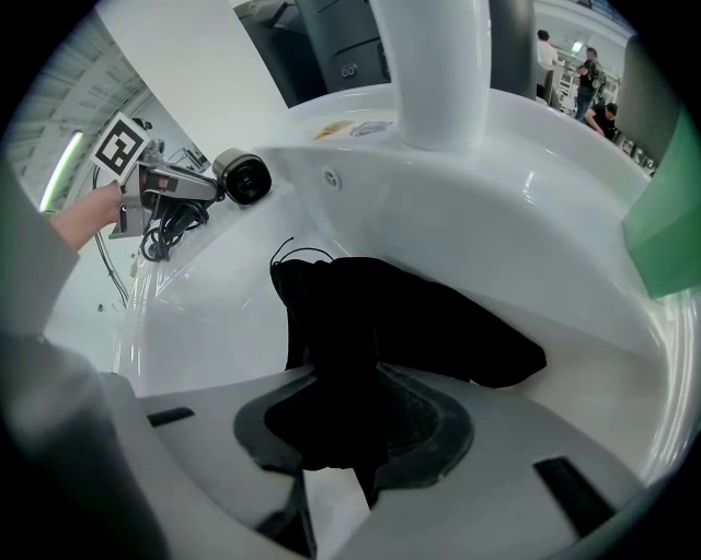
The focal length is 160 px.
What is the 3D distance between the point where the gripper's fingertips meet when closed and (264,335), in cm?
15.4

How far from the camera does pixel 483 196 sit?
0.063 m

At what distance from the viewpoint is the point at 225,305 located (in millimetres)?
222

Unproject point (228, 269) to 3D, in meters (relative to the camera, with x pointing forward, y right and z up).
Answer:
(0.211, -0.184, 0.016)

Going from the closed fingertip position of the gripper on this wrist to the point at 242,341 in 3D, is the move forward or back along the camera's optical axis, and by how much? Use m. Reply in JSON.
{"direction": "forward", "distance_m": 0.098}

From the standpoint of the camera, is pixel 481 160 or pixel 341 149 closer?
pixel 481 160

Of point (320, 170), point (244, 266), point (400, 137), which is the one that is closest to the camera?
point (400, 137)

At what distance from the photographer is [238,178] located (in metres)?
0.177

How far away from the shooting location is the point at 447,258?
10.9 centimetres

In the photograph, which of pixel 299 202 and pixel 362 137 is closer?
pixel 362 137

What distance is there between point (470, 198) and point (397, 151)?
2.09 inches

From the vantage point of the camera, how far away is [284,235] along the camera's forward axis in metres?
0.240

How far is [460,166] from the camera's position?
0.215 feet

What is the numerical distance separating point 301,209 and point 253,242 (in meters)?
0.088

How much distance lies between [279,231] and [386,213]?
0.175 m

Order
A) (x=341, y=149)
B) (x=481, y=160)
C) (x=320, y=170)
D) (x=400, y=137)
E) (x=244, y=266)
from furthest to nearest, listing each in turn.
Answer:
(x=244, y=266)
(x=320, y=170)
(x=341, y=149)
(x=400, y=137)
(x=481, y=160)

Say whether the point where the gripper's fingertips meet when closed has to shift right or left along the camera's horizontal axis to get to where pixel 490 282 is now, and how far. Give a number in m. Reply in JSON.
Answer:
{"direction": "right", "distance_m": 0.096}

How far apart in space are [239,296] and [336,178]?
0.224 m

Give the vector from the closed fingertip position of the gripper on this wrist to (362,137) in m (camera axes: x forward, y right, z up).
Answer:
(0.002, 0.015, 0.169)

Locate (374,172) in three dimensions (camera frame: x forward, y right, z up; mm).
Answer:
(106, 15, 78)

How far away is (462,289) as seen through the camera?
121mm

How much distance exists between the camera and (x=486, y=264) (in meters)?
0.084

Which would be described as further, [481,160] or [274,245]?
[274,245]

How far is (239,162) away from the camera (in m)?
0.169

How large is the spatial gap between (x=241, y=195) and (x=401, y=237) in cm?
22.4

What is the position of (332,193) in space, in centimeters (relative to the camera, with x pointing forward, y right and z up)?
(16.6, -2.2, 9.5)

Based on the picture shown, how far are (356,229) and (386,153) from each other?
97mm
